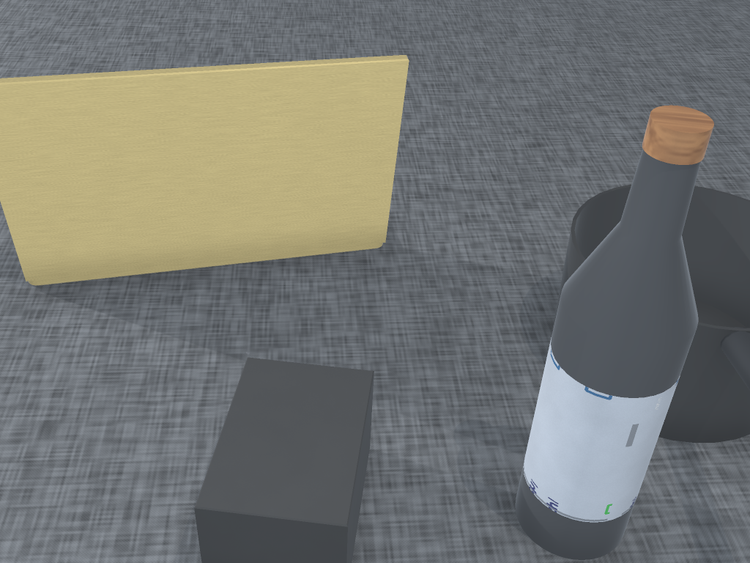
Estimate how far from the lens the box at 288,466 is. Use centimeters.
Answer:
50.9
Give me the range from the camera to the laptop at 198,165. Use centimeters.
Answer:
70.8
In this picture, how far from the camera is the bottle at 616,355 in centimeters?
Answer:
45.1
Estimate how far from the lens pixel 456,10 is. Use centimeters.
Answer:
140.5
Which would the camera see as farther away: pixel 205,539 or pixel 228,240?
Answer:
pixel 228,240
